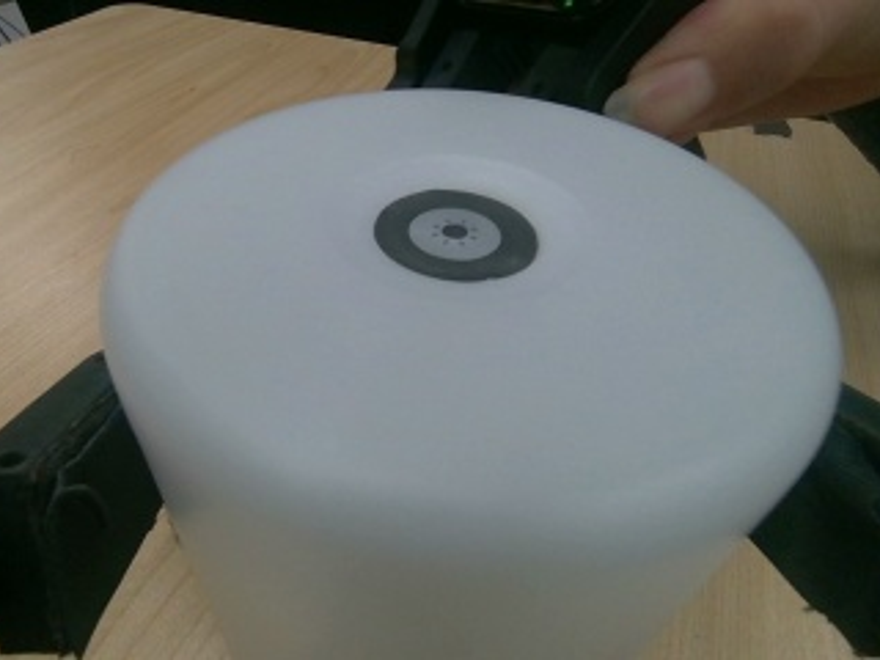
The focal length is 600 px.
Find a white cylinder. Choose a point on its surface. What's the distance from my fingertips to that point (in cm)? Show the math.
Where the fingertips would meet: pixel (417, 369), depth ≈ 11.4 cm
White cylinder: pixel (477, 413), depth ≈ 5.0 cm
Ahead = object depth - fingertip depth = 5.0 - 11.4 = -6.4 cm
Right of the fingertips ≈ 0.0 cm
Down from the fingertips ≈ 0.0 cm
Total distance = sqrt(ahead^2 + right^2 + down^2) = sqrt((-6.4)^2 + 0.0^2 + 0.0^2) = 6.4 cm
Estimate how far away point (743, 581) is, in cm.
16.2
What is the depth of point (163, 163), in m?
0.325
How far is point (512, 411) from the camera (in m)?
0.050
